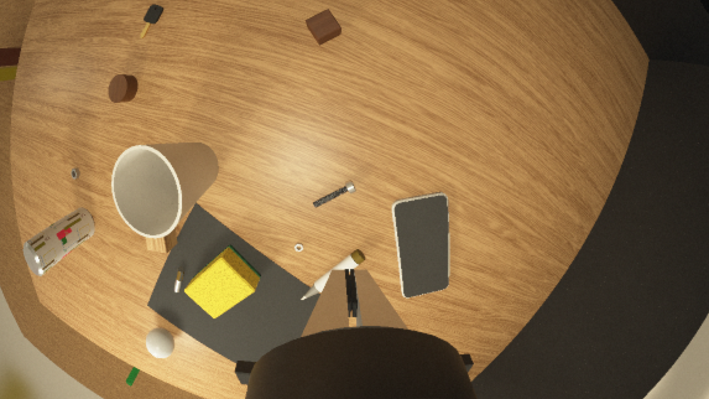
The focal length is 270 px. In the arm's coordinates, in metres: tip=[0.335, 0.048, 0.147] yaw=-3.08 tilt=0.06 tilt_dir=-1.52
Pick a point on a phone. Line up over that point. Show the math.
Phone: at (422, 243)
Going straight down, the gripper lands at: (341, 186)
Offset right in the image: about 0.102 m
Offset up in the image: about -0.068 m
Image right, in the arm's axes = (cos(yaw), sin(yaw)) = (cos(-3.08), sin(-3.08)) = (-0.998, -0.062)
Image up, in the arm's axes = (-sin(yaw), cos(yaw)) = (0.062, -0.998)
Move = offset right * image right + offset up * image up = 0.102 * (-0.998, -0.062) + (-0.068) * (0.062, -0.998) = (-0.106, 0.062) m
Target = tip + move = (0.335, 0.048) + (-0.106, 0.062) = (0.229, 0.110) m
Distance to move = sqrt((-0.106)^2 + 0.062^2) = 0.123 m
Lined up already (within 0.02 m)? 0.123 >= 0.02, so no
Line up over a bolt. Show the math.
Bolt: at (335, 193)
Going straight down, the gripper lands at: (341, 186)
Offset right in the image: about -0.005 m
Offset up in the image: about -0.006 m
Image right, in the arm's axes = (cos(yaw), sin(yaw)) = (cos(-3.08), sin(-3.08)) = (-0.998, -0.062)
Image up, in the arm's axes = (-sin(yaw), cos(yaw)) = (0.062, -0.998)
Move = offset right * image right + offset up * image up = -0.005 * (-0.998, -0.062) + (-0.006) * (0.062, -0.998) = (0.005, 0.006) m
Target = tip + move = (0.335, 0.048) + (0.005, 0.006) = (0.340, 0.054) m
Distance to move = sqrt(0.005^2 + 0.006^2) = 0.008 m
Lined up already (within 0.02 m)? 0.008 < 0.02, so yes
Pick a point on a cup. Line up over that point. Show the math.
Cup: at (156, 186)
Going straight down, the gripper lands at: (341, 186)
Offset right in the image: about -0.202 m
Offset up in the image: about 0.021 m
Image right, in the arm's axes = (cos(yaw), sin(yaw)) = (cos(-3.08), sin(-3.08)) = (-0.998, -0.062)
Image up, in the arm's axes = (-sin(yaw), cos(yaw)) = (0.062, -0.998)
Move = offset right * image right + offset up * image up = -0.202 * (-0.998, -0.062) + 0.021 * (0.062, -0.998) = (0.203, -0.008) m
Target = tip + move = (0.335, 0.048) + (0.203, -0.008) = (0.538, 0.040) m
Distance to move = sqrt(0.203^2 + (-0.008)^2) = 0.203 m
Lined up already (within 0.02 m)? 0.203 >= 0.02, so no
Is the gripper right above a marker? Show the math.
Marker: at (344, 263)
Going straight down, the gripper lands at: (341, 186)
Offset right in the image: about 0.005 m
Offset up in the image: about -0.092 m
Image right, in the arm's axes = (cos(yaw), sin(yaw)) = (cos(-3.08), sin(-3.08)) = (-0.998, -0.062)
Image up, in the arm's axes = (-sin(yaw), cos(yaw)) = (0.062, -0.998)
Move = offset right * image right + offset up * image up = 0.005 * (-0.998, -0.062) + (-0.092) * (0.062, -0.998) = (-0.011, 0.092) m
Target = tip + move = (0.335, 0.048) + (-0.011, 0.092) = (0.324, 0.140) m
Distance to move = sqrt((-0.011)^2 + 0.092^2) = 0.093 m
Lined up (within 0.02 m)? 0.093 >= 0.02, so no
